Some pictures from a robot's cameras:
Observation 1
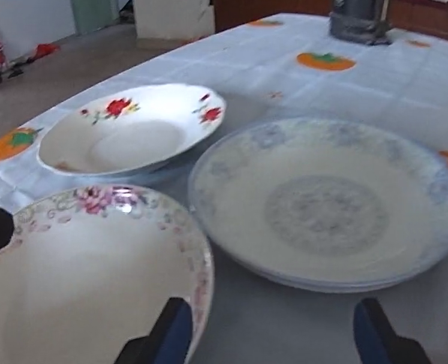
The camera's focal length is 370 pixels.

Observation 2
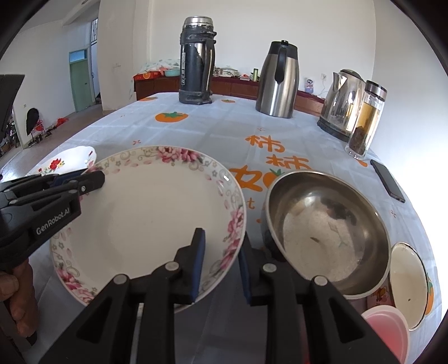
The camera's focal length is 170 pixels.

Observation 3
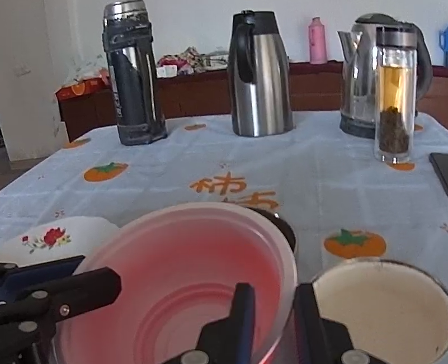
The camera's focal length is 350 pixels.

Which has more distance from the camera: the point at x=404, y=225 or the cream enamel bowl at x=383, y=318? point at x=404, y=225
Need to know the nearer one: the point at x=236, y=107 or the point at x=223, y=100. point at x=236, y=107
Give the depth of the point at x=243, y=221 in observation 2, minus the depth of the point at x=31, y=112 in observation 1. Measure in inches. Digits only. -107.3
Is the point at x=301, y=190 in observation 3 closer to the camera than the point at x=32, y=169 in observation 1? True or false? False
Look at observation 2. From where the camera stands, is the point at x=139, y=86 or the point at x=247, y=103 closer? point at x=247, y=103
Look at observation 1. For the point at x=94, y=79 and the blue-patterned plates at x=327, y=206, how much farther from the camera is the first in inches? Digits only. 118.6
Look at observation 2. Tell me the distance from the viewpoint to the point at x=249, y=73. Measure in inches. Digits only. 78.1
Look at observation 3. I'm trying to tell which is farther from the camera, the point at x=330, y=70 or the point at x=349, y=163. point at x=330, y=70
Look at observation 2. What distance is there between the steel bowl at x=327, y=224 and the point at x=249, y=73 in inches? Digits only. 100.2
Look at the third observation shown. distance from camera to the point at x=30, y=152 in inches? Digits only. 142.2
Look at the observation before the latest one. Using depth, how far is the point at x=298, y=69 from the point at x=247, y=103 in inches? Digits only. 9.4
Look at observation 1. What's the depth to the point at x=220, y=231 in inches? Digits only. 8.2
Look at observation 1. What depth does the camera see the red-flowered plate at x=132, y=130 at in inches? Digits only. 14.3
